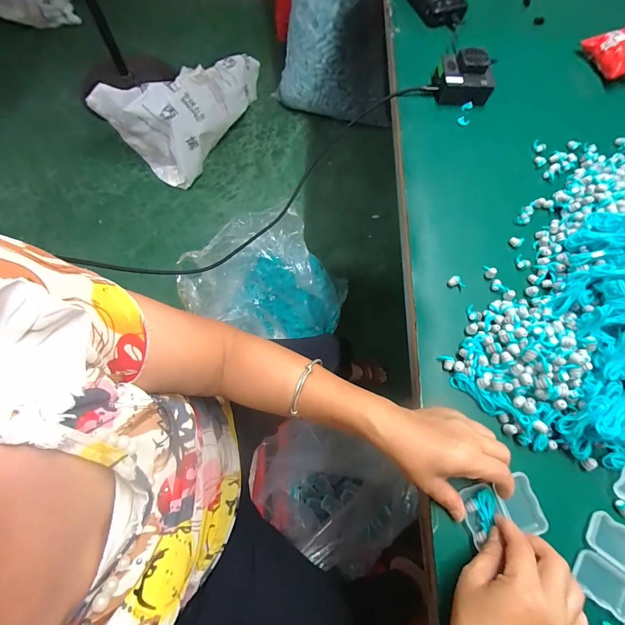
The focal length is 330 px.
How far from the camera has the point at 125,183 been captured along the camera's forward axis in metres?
1.330

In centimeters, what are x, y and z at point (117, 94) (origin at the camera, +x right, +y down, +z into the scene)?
(-64.3, -72.0, 107.9)

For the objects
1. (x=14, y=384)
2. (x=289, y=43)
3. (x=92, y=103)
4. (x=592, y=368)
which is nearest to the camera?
(x=14, y=384)

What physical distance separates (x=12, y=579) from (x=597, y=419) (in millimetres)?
457

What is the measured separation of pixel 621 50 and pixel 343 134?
101.1 cm

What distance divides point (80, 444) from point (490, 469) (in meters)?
0.321

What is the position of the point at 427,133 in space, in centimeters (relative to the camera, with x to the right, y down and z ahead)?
(17.9, -27.9, 51.0)

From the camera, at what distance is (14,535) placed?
0.532 feet

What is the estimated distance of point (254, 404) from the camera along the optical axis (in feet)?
1.139

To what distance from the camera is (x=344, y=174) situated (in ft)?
4.516

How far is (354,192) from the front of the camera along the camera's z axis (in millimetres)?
1331

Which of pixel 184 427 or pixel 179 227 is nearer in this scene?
pixel 184 427

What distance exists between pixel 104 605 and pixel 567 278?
1.738 feet

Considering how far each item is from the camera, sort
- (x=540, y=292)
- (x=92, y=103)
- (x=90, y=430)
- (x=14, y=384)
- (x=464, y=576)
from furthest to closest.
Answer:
(x=92, y=103) → (x=540, y=292) → (x=464, y=576) → (x=90, y=430) → (x=14, y=384)

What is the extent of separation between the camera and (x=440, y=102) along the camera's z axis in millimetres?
524

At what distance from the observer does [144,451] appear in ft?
0.815

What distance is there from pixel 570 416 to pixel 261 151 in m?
1.455

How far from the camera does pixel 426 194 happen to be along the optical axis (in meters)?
0.472

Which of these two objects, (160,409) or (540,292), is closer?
(160,409)

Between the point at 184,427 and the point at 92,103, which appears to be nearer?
the point at 184,427

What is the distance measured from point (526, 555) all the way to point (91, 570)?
1.064 feet

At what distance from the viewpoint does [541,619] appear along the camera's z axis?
237 millimetres

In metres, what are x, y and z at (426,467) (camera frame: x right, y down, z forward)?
(0.103, 0.140, 0.296)
